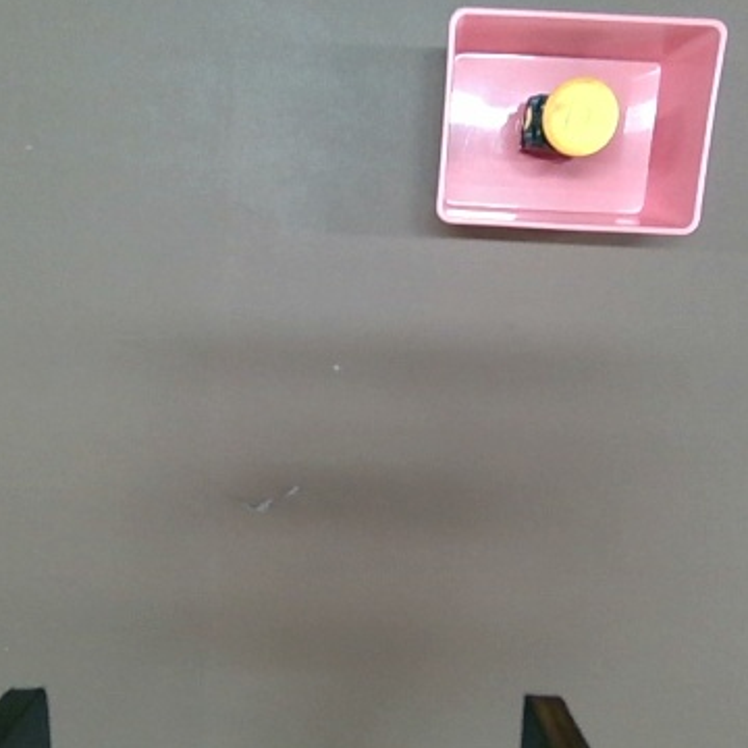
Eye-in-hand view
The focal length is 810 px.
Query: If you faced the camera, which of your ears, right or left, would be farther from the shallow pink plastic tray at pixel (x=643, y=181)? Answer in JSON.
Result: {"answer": "right"}
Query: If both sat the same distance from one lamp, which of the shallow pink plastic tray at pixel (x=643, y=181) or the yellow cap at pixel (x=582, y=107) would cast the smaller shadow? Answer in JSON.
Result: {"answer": "the yellow cap"}
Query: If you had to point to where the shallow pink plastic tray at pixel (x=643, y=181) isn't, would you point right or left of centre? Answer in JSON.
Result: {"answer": "left"}
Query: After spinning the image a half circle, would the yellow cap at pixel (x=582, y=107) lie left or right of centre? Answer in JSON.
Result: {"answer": "left"}
